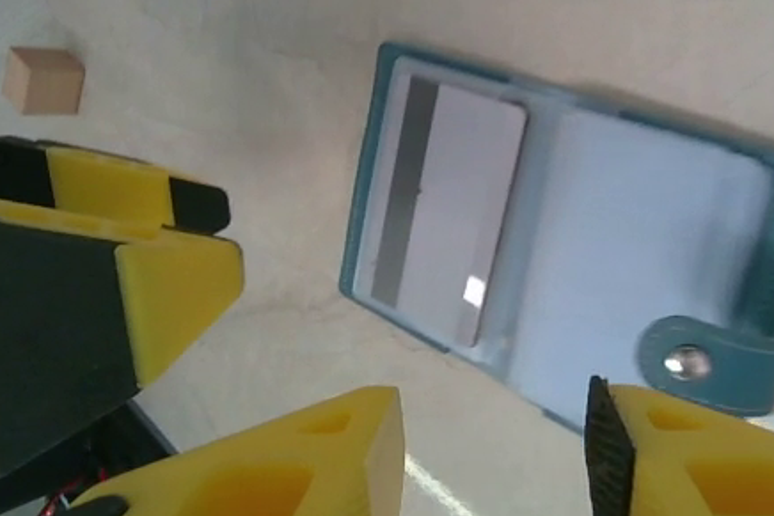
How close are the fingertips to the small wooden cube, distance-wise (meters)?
Roughly 0.402 meters
